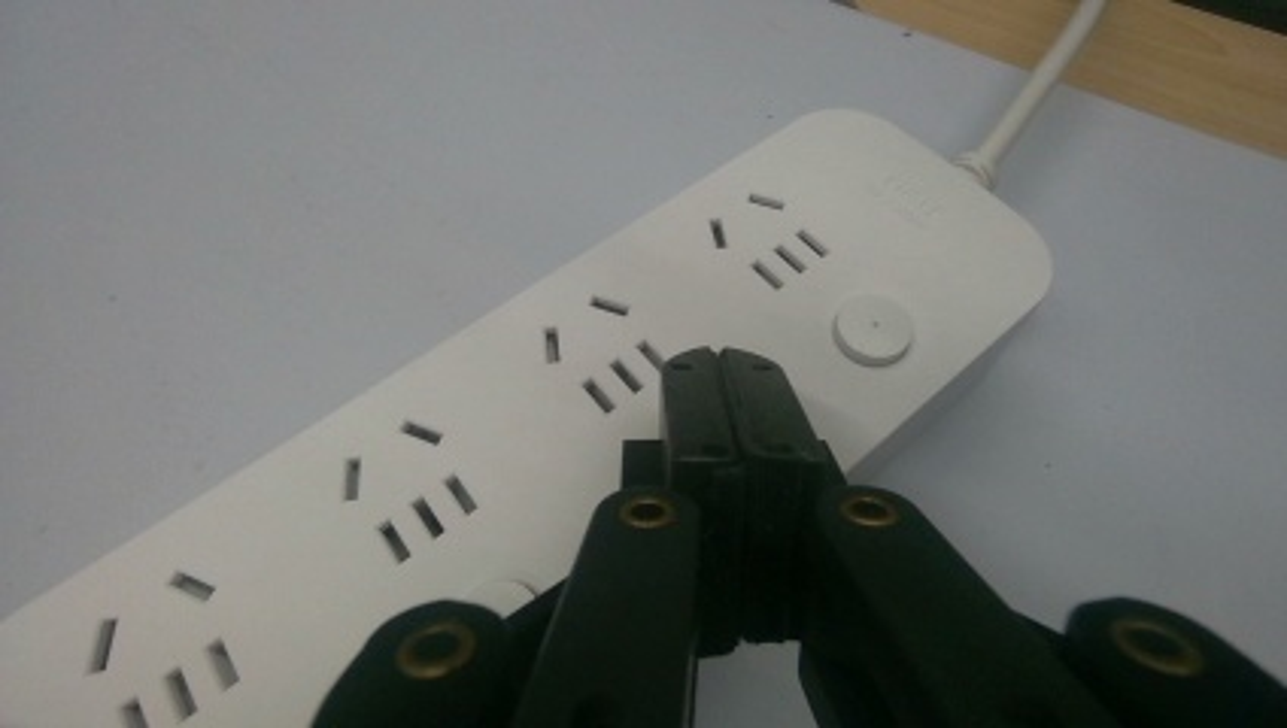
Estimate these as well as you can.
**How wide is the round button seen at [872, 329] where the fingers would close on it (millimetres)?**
It measures about 14 mm.

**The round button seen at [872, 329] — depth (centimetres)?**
It's about 12.4 cm away.

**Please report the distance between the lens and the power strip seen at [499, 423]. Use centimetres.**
It's about 11.8 cm away.

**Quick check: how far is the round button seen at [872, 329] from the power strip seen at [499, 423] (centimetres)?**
Just about 7.1 cm.

